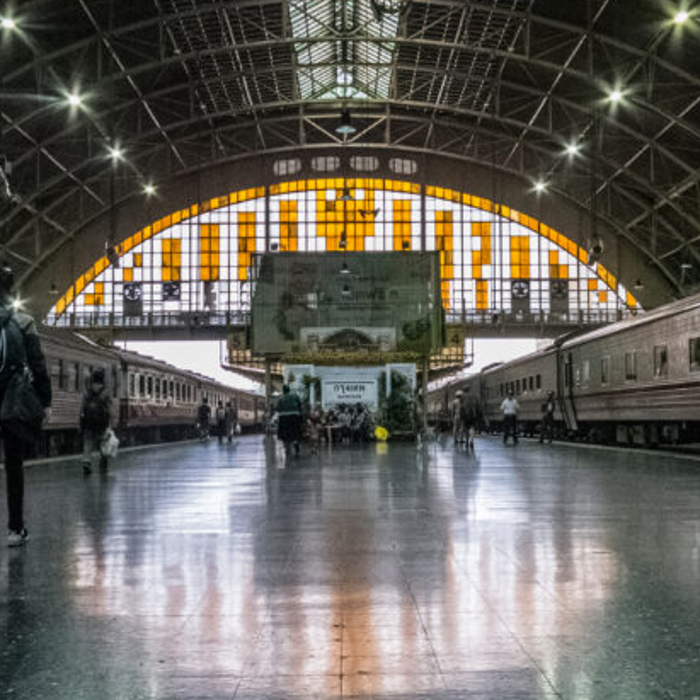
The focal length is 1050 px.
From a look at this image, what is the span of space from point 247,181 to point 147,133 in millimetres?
13044

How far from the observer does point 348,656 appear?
11.7 ft

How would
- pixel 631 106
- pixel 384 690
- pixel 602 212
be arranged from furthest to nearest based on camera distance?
pixel 602 212
pixel 631 106
pixel 384 690

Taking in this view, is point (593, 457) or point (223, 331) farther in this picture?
point (223, 331)

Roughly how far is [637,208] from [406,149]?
1190cm

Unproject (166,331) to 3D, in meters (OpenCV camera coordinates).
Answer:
(-9.76, -1.00, 55.60)

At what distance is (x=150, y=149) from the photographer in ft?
159

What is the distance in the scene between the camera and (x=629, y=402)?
2465cm

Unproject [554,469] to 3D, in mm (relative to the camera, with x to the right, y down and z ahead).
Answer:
(3152, 1835, 16295)

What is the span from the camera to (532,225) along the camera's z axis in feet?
186

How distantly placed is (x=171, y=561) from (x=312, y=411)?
23.0 m

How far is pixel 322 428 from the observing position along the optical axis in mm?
32322

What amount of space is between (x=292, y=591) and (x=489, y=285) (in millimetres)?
52303

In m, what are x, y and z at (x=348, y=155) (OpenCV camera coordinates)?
(-0.09, -10.52, 56.47)

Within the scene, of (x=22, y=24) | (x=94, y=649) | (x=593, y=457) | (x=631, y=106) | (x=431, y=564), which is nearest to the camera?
(x=94, y=649)

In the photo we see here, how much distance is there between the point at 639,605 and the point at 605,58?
3636cm

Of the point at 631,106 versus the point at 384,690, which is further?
the point at 631,106

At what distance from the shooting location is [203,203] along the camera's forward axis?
56.4 metres

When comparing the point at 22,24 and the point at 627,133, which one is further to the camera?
the point at 627,133

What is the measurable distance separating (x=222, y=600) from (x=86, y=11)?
1214 inches

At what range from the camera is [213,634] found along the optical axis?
3.93 meters

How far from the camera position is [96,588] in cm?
503

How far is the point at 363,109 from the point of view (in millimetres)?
51824
